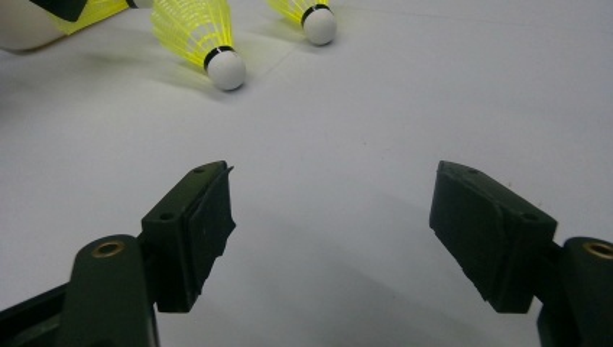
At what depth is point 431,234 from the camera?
13.2cm

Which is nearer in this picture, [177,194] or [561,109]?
[177,194]

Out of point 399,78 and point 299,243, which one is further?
point 399,78

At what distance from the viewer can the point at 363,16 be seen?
28.6 centimetres

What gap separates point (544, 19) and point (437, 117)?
0.509ft

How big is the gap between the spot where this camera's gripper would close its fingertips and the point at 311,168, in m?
0.056

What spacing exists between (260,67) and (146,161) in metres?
0.114

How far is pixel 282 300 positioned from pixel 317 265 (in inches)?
0.77

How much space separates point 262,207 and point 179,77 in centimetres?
15.8

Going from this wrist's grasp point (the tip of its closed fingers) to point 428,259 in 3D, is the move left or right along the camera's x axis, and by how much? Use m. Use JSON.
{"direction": "right", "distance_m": 0.040}

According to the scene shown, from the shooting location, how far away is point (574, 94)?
182 millimetres

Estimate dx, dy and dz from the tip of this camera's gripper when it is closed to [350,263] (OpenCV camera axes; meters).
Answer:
(0.009, 0.031, 0.016)

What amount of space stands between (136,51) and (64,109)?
0.090 m

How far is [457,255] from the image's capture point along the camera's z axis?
0.089m

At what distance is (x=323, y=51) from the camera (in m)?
0.251

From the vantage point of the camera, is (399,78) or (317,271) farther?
(399,78)

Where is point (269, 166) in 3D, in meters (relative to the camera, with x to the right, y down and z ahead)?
(-0.020, -0.003, 0.172)

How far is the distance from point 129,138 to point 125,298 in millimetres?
182

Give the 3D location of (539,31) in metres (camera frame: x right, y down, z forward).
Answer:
(0.176, -0.107, 0.235)

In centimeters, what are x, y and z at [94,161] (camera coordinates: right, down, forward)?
(-13.1, -0.7, 19.3)

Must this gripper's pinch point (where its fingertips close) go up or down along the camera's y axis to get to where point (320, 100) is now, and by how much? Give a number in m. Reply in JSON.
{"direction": "up", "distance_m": 0.055}

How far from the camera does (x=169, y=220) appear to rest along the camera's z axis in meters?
0.065

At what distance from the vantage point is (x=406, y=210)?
0.143 metres

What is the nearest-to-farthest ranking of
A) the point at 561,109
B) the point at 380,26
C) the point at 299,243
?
the point at 299,243 → the point at 561,109 → the point at 380,26

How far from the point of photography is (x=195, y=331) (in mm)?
118

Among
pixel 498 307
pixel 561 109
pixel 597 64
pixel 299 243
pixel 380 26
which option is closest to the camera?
pixel 498 307

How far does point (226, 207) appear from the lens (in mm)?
95
